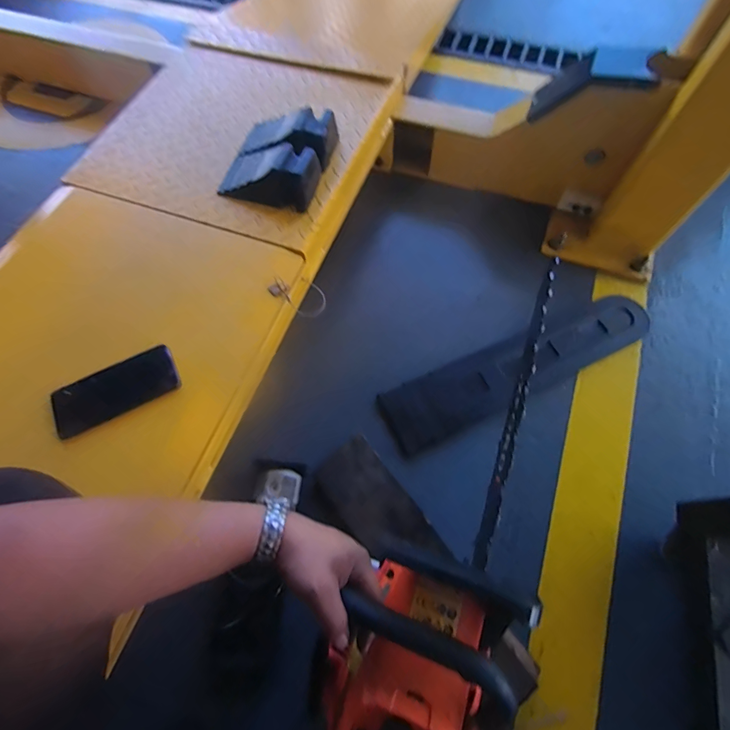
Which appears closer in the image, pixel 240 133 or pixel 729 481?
pixel 729 481

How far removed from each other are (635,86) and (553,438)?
1.925ft

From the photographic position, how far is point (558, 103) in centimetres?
71.0

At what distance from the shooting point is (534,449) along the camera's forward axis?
0.664 meters

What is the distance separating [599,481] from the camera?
632mm

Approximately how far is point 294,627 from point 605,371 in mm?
673

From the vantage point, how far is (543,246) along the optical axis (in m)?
0.854

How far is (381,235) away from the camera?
0.950 meters

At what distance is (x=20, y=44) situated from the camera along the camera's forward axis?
1.143 m

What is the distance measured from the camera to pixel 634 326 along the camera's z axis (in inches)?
29.56

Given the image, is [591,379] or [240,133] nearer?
[591,379]

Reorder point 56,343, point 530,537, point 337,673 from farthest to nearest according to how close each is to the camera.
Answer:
point 56,343, point 530,537, point 337,673

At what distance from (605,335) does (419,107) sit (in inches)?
24.98

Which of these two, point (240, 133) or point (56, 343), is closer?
point (56, 343)

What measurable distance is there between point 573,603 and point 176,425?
62.3 centimetres

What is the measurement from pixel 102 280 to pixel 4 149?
0.756 meters

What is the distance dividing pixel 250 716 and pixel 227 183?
80.4 cm

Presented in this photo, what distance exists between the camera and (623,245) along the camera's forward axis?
79.5 centimetres

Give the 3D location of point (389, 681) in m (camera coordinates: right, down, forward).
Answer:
(0.023, 0.299, 0.373)

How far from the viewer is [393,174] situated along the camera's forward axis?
3.167 ft

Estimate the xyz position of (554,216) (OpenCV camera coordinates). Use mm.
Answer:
(419, -328, 873)

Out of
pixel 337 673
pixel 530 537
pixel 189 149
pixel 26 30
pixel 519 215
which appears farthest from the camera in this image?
pixel 26 30

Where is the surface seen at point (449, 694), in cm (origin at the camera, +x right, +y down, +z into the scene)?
(8.0, 30.9, 37.0)
